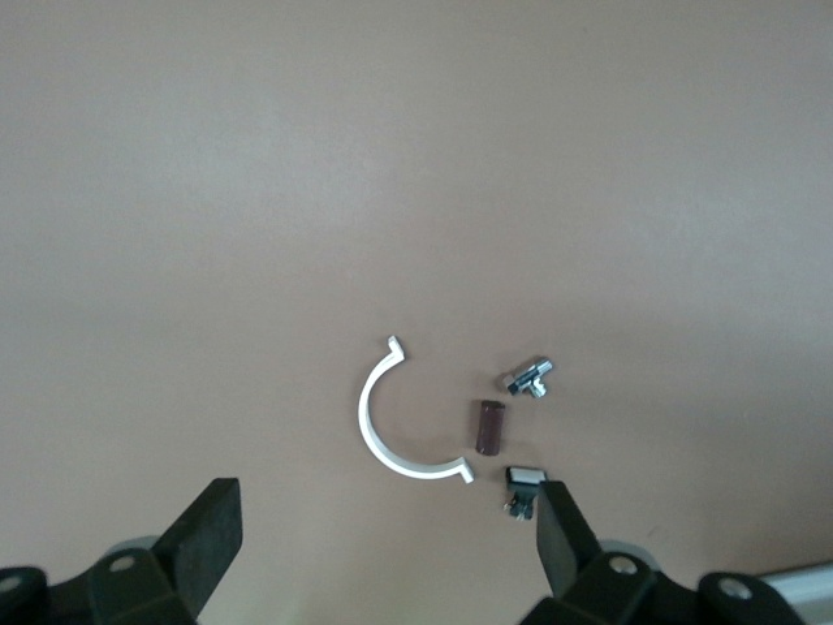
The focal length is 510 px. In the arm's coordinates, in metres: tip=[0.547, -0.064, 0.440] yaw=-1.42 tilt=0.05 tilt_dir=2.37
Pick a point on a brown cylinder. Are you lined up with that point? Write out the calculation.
Brown cylinder: pixel (490, 429)
Spot straight below the gripper: (428, 325)
Error right in the image ≈ 0.071 m
Error up in the image ≈ -0.121 m
Image right, in the arm's axes = (cos(yaw), sin(yaw)) = (cos(-1.42), sin(-1.42)) = (0.150, -0.989)
Image up, in the arm's axes = (-sin(yaw), cos(yaw)) = (0.989, 0.150)
Move = error right * image right + error up * image up = 0.071 * (0.150, -0.989) + (-0.121) * (0.989, 0.150) = (-0.109, -0.088) m
Target = tip + move = (0.547, -0.064) + (-0.109, -0.088) = (0.438, -0.152) m
Length of the move = sqrt((-0.109)^2 + (-0.088)^2) = 0.140 m
Lined up (within 0.02 m)? 0.140 >= 0.02, so no
